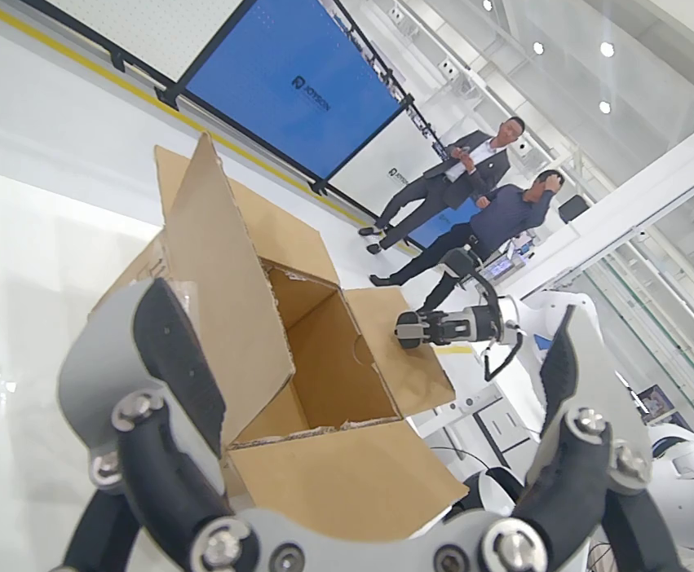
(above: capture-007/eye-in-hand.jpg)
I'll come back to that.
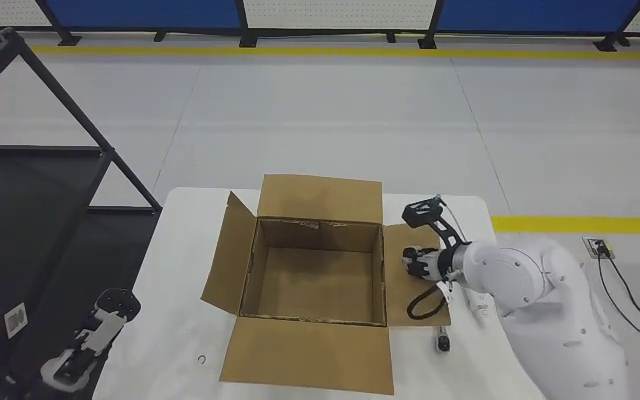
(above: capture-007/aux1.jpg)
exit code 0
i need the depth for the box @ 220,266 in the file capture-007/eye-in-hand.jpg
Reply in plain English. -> Approximately 0.30 meters.
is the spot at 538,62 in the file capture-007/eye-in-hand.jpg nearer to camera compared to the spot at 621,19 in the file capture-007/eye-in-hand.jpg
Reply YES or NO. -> NO
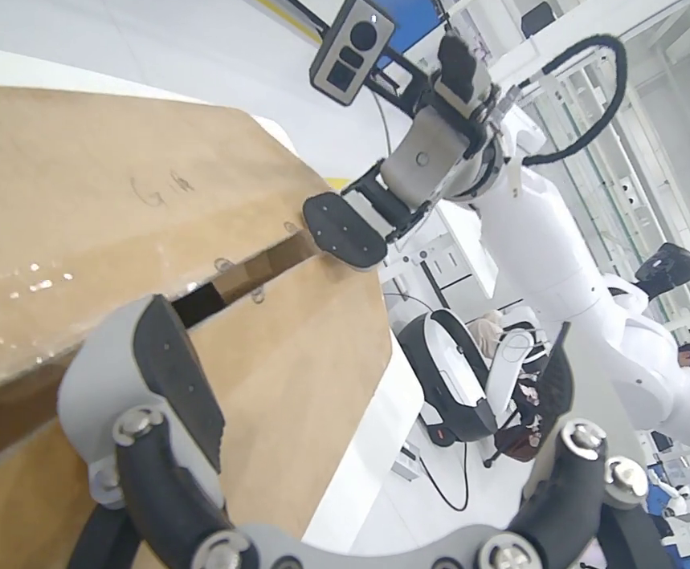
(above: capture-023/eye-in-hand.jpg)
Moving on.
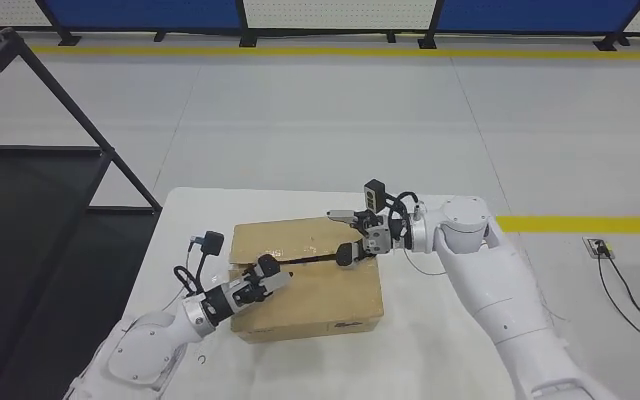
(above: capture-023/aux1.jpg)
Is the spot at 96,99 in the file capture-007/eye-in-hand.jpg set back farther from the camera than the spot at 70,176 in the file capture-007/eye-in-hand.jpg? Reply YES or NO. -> YES
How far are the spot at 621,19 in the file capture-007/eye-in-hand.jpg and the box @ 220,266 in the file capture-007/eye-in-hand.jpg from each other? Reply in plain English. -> 8.57 meters
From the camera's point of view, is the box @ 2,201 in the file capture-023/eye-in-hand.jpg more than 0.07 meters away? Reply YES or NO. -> YES
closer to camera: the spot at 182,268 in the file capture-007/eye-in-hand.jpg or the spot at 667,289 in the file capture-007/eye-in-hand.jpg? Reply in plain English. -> That's the spot at 182,268 in the file capture-007/eye-in-hand.jpg.
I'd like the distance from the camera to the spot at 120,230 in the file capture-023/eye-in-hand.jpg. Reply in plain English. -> The depth is 0.16 meters.
